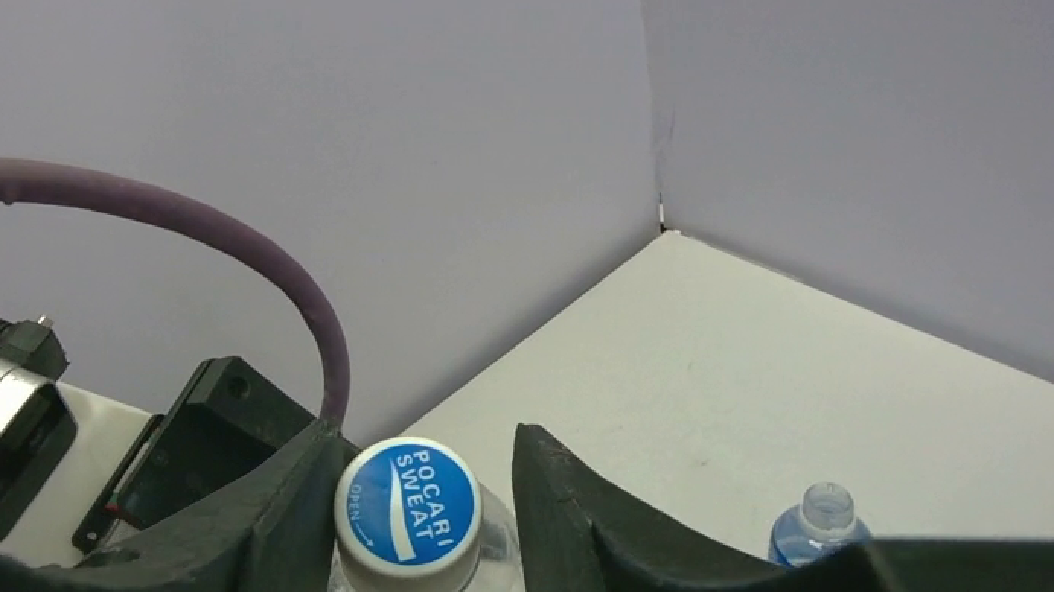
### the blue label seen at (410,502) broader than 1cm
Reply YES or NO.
YES

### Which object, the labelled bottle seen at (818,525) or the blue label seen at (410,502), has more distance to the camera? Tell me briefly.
The labelled bottle, I'd say.

